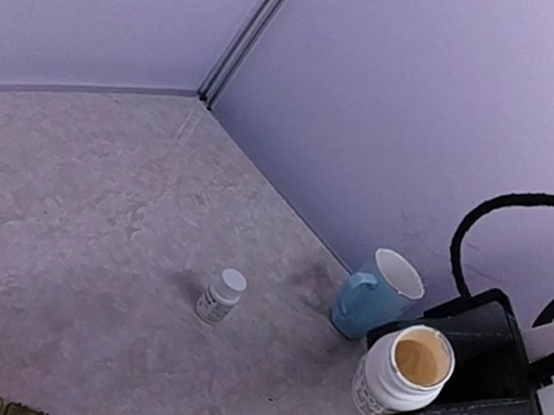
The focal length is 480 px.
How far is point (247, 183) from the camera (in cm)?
74.3
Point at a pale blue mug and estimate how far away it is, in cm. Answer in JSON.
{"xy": [386, 286], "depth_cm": 56.2}
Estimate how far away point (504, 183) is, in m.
0.699
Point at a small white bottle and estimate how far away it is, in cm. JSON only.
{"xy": [221, 295], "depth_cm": 47.0}
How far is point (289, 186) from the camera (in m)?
0.875
